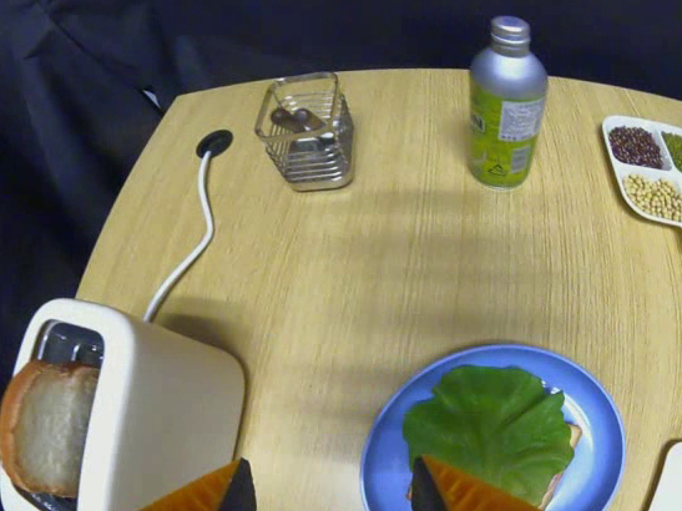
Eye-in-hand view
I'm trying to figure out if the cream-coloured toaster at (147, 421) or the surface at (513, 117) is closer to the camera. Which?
The cream-coloured toaster at (147, 421)

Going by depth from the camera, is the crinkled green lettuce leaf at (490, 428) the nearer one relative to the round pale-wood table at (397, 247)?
Yes

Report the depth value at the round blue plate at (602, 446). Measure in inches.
9.0 inches

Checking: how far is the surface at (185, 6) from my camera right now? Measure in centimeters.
58.3 centimeters

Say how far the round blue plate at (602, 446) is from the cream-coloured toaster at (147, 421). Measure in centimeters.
32.4 centimeters

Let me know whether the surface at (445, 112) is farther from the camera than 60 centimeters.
No

